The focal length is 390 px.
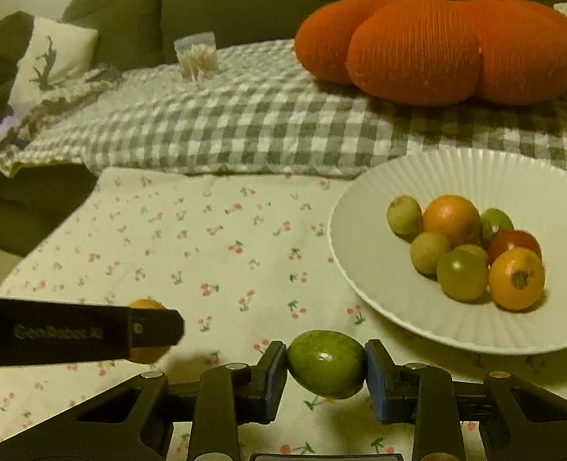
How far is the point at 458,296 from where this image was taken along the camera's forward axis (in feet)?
0.665

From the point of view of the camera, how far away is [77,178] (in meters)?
0.574

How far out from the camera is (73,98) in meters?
0.812

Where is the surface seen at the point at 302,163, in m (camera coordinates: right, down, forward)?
(0.018, -0.066, 0.375)

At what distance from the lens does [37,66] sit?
1.032 metres

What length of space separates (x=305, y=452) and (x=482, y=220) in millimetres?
191

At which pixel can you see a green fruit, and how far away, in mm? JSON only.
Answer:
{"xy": [325, 363], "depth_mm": 120}

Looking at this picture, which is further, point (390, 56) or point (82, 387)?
point (390, 56)

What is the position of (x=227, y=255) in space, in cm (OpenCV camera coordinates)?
(-4.5, 1.9, 30.7)

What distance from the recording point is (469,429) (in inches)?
5.45

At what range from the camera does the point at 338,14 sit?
1.191 feet

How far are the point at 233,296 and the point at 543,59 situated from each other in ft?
1.099

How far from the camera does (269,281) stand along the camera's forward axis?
0.269m

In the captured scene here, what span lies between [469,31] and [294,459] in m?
0.358

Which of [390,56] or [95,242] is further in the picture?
[95,242]

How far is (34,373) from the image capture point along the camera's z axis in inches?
9.52

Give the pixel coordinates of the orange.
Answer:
(148, 353)

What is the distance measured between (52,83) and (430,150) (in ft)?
4.016

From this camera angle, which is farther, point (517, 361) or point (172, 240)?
point (172, 240)
